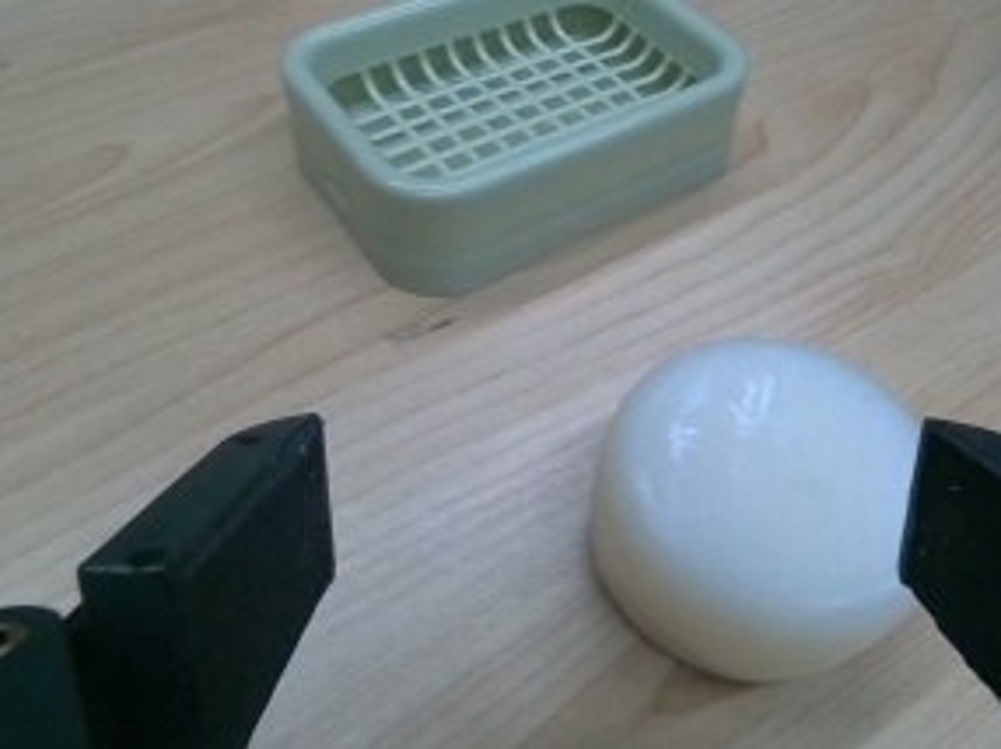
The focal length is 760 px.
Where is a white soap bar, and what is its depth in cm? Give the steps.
Location: (754, 505)
Edge pixels: (745, 680), (759, 341)
Size in the image = √((759 − 745)² + (680 − 341)²) = 339 px
Actual size ≈ 6.6 cm
Depth = focal length × actual size ÷ size in the image = 760 × 6.6 ÷ 339 = 14.8 cm
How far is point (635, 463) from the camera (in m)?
0.141
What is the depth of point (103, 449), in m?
0.174
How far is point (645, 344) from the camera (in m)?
0.201
